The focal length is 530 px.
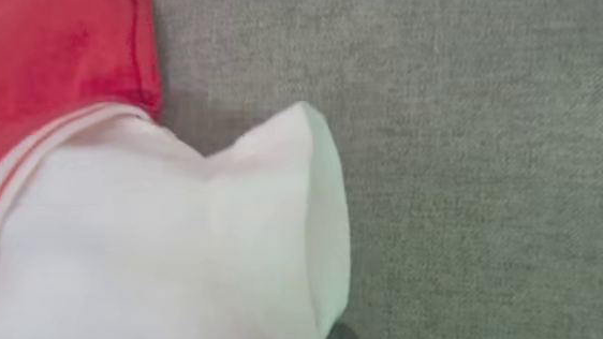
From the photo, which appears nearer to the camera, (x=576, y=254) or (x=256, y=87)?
(x=576, y=254)

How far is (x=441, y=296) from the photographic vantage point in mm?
123

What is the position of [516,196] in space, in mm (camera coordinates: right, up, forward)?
(48, -6, 119)

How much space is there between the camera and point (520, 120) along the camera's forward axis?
0.12 m

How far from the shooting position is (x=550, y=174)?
0.12m

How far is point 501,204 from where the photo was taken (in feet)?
0.39

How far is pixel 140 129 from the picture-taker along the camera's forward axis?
13.6 cm

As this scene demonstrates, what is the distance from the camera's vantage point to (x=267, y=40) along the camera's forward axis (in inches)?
5.55

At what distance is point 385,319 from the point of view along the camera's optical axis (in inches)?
4.97

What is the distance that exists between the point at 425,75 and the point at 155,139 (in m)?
0.07

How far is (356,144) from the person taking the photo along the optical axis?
5.16 inches

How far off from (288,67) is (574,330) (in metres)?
0.09

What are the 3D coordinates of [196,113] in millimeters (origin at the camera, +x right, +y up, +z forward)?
(-27, 14, 145)

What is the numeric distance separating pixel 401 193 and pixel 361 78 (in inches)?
1.15

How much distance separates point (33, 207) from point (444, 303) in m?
0.10

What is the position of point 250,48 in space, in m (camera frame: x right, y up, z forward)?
(-0.013, 0.030, 0.142)

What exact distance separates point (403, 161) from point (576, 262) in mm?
44

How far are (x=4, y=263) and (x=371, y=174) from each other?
9.0 centimetres

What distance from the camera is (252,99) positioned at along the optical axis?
0.14m
